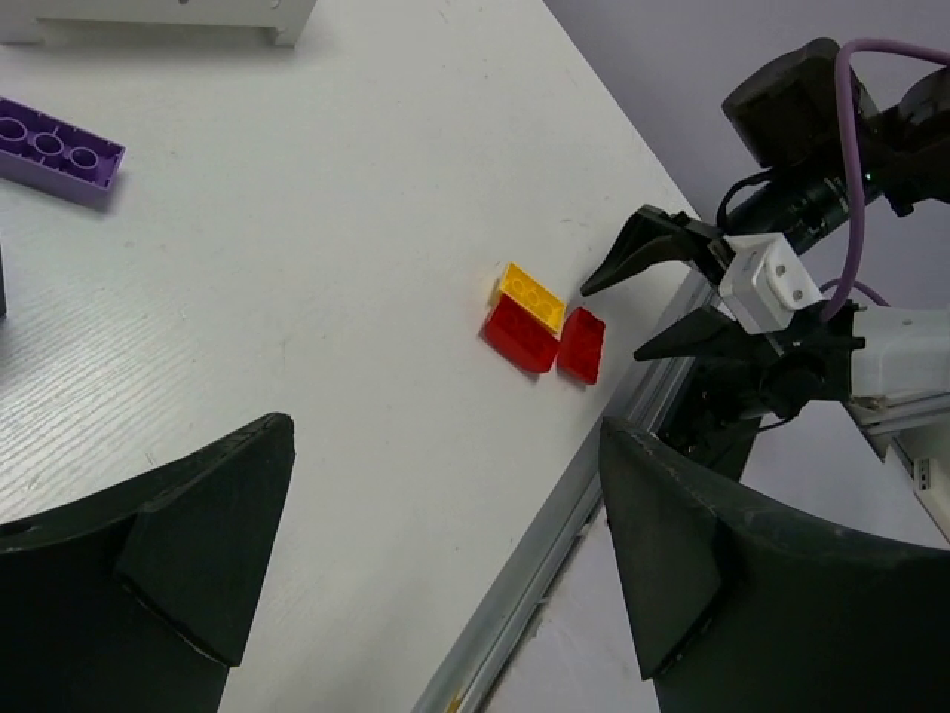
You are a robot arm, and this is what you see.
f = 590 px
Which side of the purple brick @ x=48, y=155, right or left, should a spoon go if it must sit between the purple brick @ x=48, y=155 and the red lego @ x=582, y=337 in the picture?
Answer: right
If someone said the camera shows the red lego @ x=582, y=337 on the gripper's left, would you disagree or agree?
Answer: disagree
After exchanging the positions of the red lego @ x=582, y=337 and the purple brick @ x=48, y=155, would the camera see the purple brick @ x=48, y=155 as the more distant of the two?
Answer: yes
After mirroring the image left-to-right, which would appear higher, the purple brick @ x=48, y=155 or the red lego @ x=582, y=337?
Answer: the purple brick
